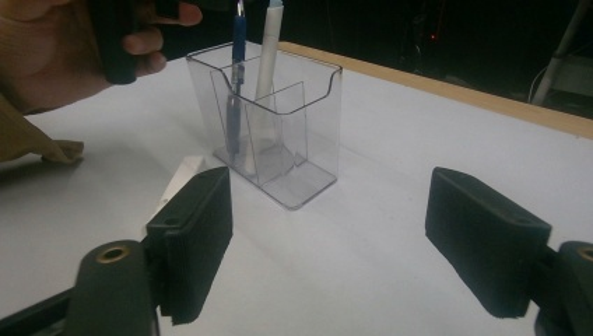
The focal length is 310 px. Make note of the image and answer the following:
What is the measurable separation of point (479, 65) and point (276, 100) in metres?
2.010

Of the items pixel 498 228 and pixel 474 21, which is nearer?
pixel 498 228

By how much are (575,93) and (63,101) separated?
1818 mm

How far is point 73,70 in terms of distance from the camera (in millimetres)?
249

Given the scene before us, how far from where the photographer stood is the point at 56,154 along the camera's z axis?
0.961 ft

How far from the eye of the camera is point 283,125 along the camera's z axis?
196 millimetres

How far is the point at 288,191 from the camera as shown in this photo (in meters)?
0.236

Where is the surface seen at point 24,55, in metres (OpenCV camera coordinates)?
(-0.203, -0.084, 0.225)

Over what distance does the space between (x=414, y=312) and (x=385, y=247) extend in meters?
0.048

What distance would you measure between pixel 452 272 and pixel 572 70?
1633 mm

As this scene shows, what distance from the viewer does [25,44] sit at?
0.221 meters

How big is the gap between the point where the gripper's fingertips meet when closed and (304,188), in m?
0.134

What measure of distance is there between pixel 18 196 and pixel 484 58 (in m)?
2.130

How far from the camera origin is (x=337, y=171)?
27.0 cm

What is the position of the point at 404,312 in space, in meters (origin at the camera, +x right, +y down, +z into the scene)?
(0.063, 0.084, 0.176)

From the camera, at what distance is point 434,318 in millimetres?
172

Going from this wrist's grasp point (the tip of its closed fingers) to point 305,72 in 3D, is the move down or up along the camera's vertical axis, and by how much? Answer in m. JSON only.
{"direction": "up", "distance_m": 0.084}

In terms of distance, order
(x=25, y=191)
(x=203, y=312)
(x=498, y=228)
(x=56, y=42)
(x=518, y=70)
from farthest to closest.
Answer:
(x=518, y=70)
(x=25, y=191)
(x=56, y=42)
(x=203, y=312)
(x=498, y=228)

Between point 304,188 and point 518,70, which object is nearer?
point 304,188

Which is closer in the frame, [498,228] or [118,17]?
[498,228]

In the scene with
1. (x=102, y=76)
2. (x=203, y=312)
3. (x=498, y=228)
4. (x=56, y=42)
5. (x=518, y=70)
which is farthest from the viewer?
(x=518, y=70)

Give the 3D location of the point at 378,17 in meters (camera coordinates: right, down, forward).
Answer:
(0.402, -0.737, 1.484)

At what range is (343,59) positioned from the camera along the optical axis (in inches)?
23.13

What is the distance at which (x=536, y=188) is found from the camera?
256mm

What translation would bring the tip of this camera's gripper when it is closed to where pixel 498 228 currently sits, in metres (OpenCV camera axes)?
(0.035, 0.007, -0.047)

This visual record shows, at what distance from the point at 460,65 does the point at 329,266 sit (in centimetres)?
210.7

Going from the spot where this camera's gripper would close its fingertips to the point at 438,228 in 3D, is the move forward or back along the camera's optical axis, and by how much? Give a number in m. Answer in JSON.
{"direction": "back", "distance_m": 0.028}
